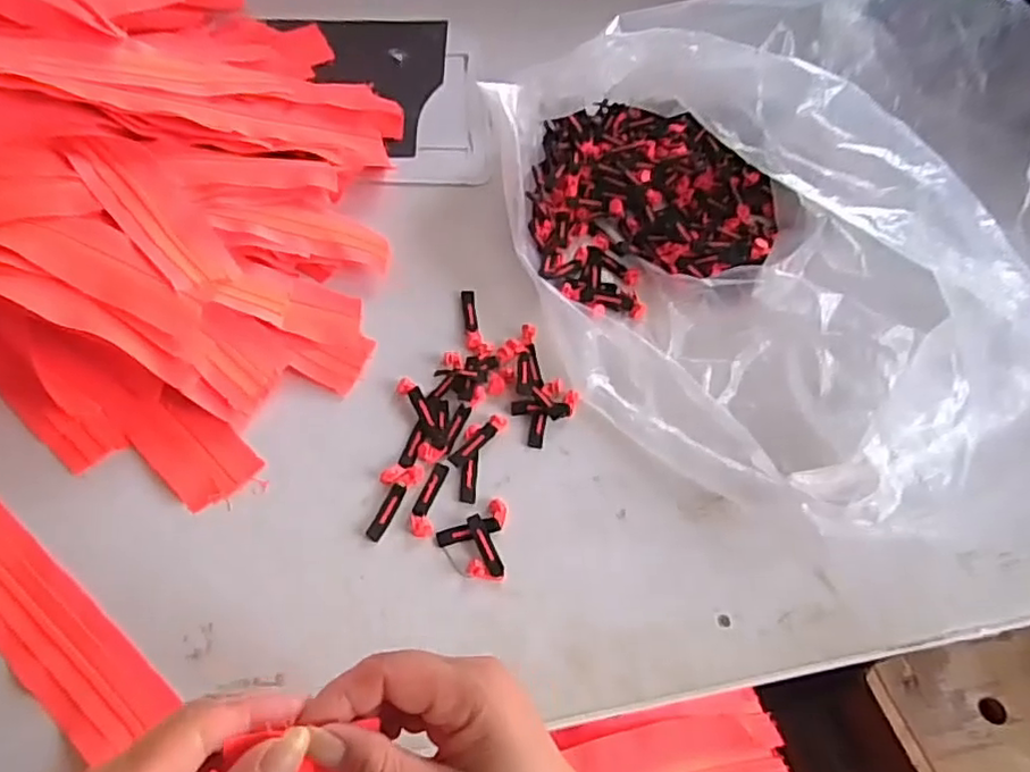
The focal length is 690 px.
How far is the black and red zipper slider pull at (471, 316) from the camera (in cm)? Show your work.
Opposite edges: (465, 290), (474, 349)
Real size ≈ 5.1 cm
Size in the image = √((474 − 465)² + (349 − 290)²) = 60 px
Depth = focal length × real size / size in the image = 690 × 5.1 / 60 = 58.6 cm
